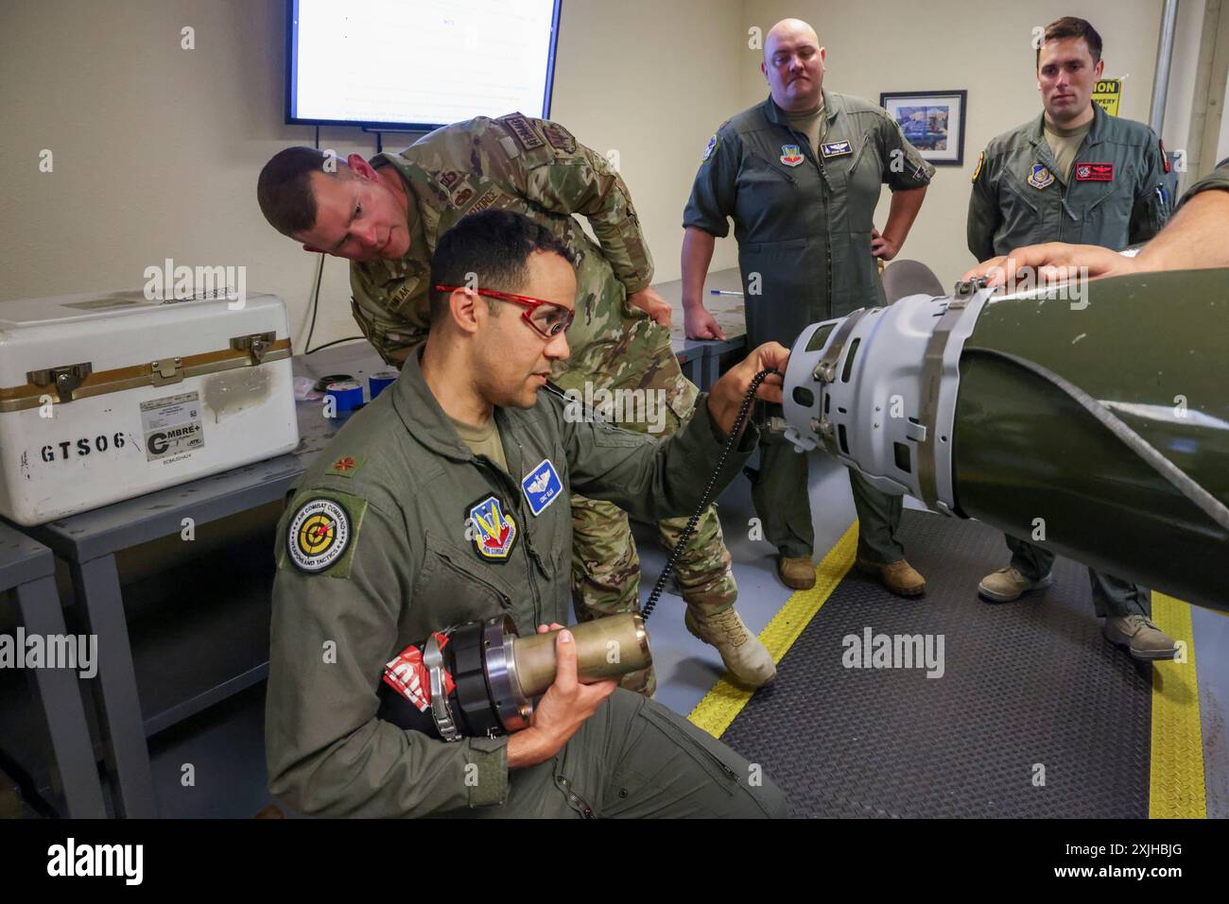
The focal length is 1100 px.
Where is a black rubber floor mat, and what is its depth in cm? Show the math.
Position in the image: (961, 718)
Edges: (751, 699), (1150, 695)
Span in the image = √((1150 − 751)² + (699 − 695)²) = 399 px
Physical span ≈ 95.4 cm
Depth = focal length × physical span / span in the image = 1100 × 95.4 / 399 = 263.0 cm
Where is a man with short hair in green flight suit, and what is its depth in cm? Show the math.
Position in the image: (1086, 208)
Edges: (1062, 21), (1111, 640)
Span in the image = √((1111 − 1062)² + (640 − 21)²) = 621 px
Physical span ≈ 177.3 cm
Depth = focal length × physical span / span in the image = 1100 × 177.3 / 621 = 314.1 cm
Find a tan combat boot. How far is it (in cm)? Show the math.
Position in the image: (734, 646)
Edges: (687, 606), (770, 679)
Span in the image = √((770 − 687)² + (679 − 606)²) = 111 px
Physical span ≈ 27.4 cm
Depth = focal length × physical span / span in the image = 1100 × 27.4 / 111 = 271.5 cm
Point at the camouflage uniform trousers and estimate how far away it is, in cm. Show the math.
Position in the image: (607, 520)
Edges: (627, 318), (637, 605)
Span in the image = √((637 − 627)² + (605 − 318)²) = 287 px
Physical span ≈ 68.9 cm
Depth = focal length × physical span / span in the image = 1100 × 68.9 / 287 = 264.1 cm
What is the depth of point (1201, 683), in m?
2.742
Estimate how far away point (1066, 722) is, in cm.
258.1
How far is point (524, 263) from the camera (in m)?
1.846
